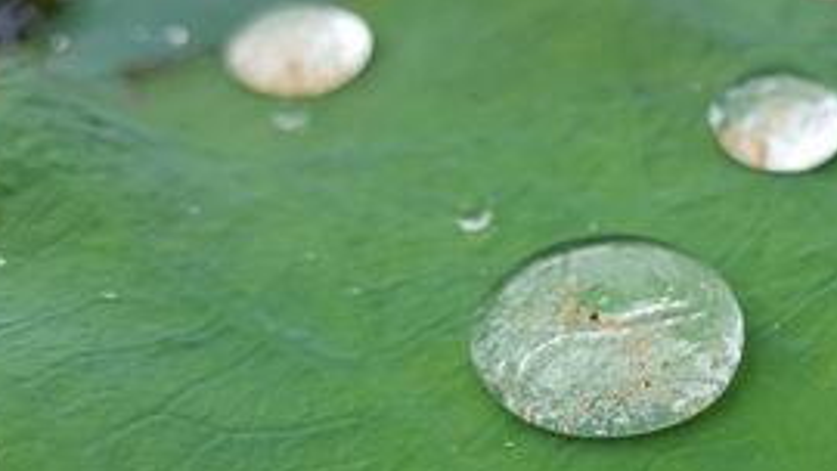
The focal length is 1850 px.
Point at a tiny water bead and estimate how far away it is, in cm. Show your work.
Pixel: (609, 339)
Edge pixels: (472, 348), (742, 330)
Apparent span = √((742 - 472)² + (348 - 330)²) = 271 px
Physical span ≈ 1.2 cm
Depth = focal length × physical span / apparent span = 1850 × 1.2 / 271 = 8.2 cm
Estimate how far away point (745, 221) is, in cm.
8.8
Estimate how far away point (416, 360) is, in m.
0.083
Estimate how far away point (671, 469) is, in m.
0.078
